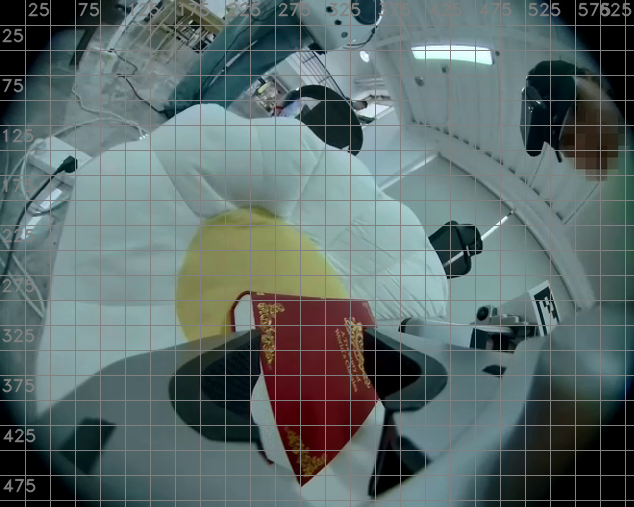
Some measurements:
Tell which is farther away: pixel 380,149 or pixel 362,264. pixel 380,149
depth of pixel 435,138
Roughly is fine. 2155mm
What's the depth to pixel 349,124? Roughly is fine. 620mm
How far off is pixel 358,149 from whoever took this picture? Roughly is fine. 777mm
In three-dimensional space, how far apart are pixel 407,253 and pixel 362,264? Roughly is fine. 159mm
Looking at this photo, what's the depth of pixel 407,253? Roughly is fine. 431mm
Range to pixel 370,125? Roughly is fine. 3385mm
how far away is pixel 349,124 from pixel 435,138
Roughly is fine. 3275mm
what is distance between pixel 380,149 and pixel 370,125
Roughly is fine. 1383mm
